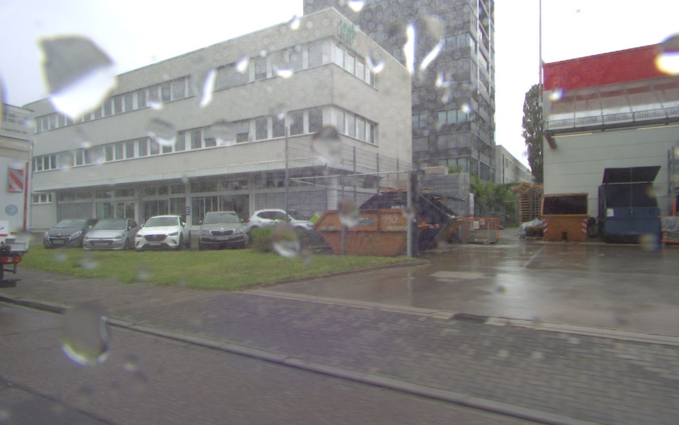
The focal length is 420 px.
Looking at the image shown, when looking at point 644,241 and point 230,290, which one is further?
point 644,241

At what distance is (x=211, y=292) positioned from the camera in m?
8.17

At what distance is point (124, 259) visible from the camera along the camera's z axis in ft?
42.8

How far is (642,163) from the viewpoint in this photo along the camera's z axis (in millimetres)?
20829

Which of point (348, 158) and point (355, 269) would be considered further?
point (348, 158)

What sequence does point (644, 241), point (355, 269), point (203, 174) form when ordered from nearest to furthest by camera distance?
point (355, 269)
point (644, 241)
point (203, 174)

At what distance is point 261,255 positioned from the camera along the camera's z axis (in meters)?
13.4

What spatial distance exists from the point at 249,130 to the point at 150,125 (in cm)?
987

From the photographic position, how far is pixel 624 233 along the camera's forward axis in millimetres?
17207

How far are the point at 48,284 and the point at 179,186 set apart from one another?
22060mm

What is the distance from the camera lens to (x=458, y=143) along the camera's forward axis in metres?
59.7

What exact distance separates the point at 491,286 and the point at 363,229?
5.70 metres

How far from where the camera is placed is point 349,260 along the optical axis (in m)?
11.3

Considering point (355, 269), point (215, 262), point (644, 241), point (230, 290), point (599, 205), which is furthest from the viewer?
point (599, 205)

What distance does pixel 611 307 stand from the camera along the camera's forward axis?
6576mm

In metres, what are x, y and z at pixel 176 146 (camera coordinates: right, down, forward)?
(-12.00, -4.66, 29.98)

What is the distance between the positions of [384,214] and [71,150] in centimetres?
3576

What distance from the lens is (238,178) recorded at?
26.3 metres

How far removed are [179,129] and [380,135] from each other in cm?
1433

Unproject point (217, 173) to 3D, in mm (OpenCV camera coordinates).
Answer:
(-7485, -2289, 24992)

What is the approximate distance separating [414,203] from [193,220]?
70.2ft

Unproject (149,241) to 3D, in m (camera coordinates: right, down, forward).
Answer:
(-7.42, 1.09, 15.89)

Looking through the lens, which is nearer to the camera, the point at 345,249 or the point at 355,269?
the point at 355,269
